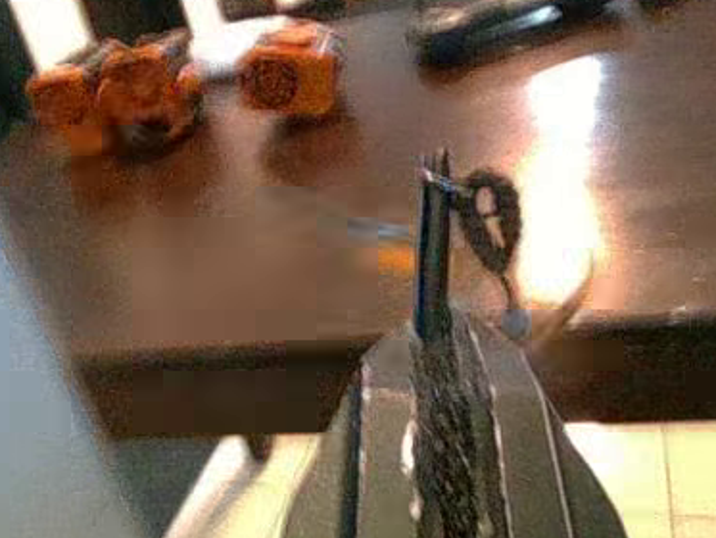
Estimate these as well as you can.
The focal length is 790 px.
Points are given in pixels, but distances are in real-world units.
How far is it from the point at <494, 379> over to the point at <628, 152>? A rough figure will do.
37 centimetres
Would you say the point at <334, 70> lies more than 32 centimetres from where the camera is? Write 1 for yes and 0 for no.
1
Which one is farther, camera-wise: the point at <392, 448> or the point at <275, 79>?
the point at <275, 79>
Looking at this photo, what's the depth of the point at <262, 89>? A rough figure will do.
62 centimetres
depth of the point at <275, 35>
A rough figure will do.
63 centimetres
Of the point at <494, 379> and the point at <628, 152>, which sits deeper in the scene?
the point at <628, 152>
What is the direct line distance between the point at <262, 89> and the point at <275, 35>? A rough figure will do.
5 centimetres
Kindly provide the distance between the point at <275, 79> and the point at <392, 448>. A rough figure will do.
56 centimetres
